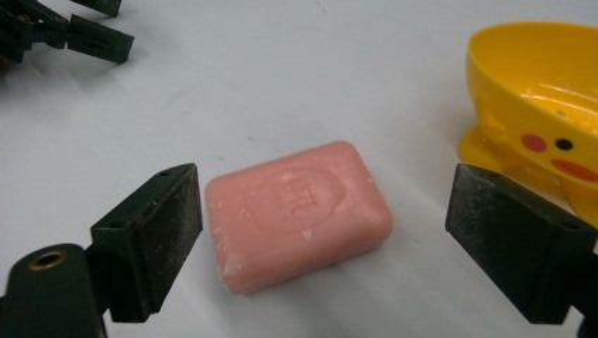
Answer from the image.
Does the soap fit in 13 cm of space side to side?
A. Yes B. No
Answer:
A. Yes
Estimate the actual length of the soap.
A. 15 cm B. 59 cm C. 30 cm D. 7 cm
Answer:
D. 7 cm
Give me the range from the camera to the soap.
A. 13 cm B. 6 cm C. 19 cm D. 9 cm
Answer:
A. 13 cm
